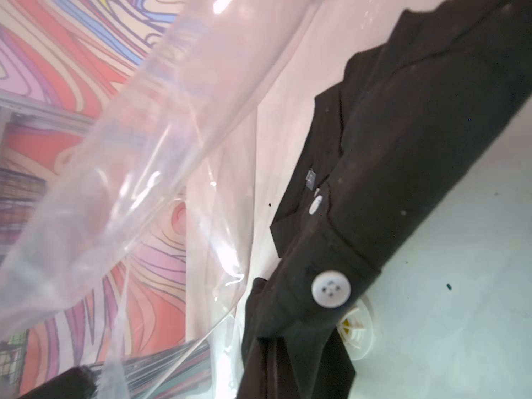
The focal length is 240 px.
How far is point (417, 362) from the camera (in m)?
0.178
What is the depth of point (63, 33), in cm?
40.6
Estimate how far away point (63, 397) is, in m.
0.130
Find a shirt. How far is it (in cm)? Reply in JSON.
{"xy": [401, 147], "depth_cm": 5.7}
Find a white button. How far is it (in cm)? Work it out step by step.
Location: (330, 289)
Opposite edges: (313, 298), (349, 280)
Apparent span = sqrt((349 - 313)^2 + (298 - 280)^2) = 40 px
Actual span: about 1.2 cm
Distance = focal length * actual span / apparent span = 240 * 1.2 / 40 = 7.2 cm
